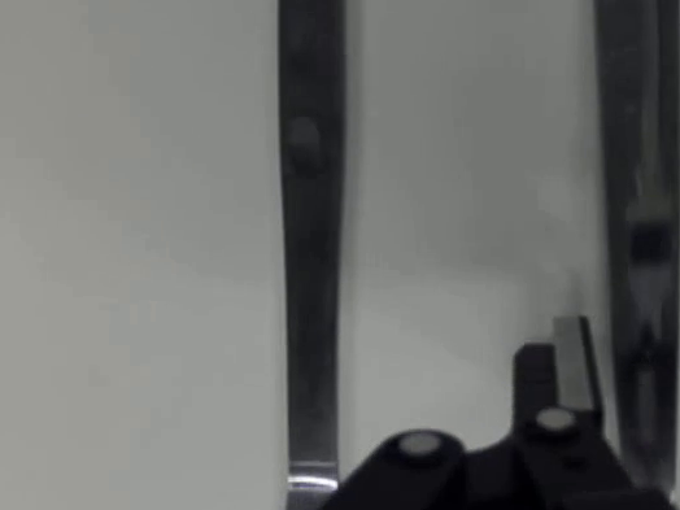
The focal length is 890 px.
What's the range from the camera to the knife seen at x=312, y=168?
Answer: Approx. 16.5 cm
depth check: the spot at x=13, y=245 vs the silver fork seen at x=640, y=105, which is farther
Answer: The spot at x=13, y=245
What's the spatial distance between the knife seen at x=312, y=168 and the spot at x=122, y=328?
Answer: Approx. 4.7 cm
I need the actual distance from the silver fork seen at x=640, y=105 to the spot at x=0, y=230, not the on-screen one.
Answer: Approx. 11.9 cm
Say the depth of the spot at x=68, y=269.
Answer: Approx. 17.7 cm
Can you tell how far the spot at x=0, y=230 is from the camera?
Answer: Approx. 17.9 cm
What is the Euclidean distance between the spot at x=450, y=236 and the spot at x=101, y=134?
Answer: Approx. 6.6 cm
How far does the camera sit from the spot at x=406, y=364?
Answer: Approx. 16.7 cm
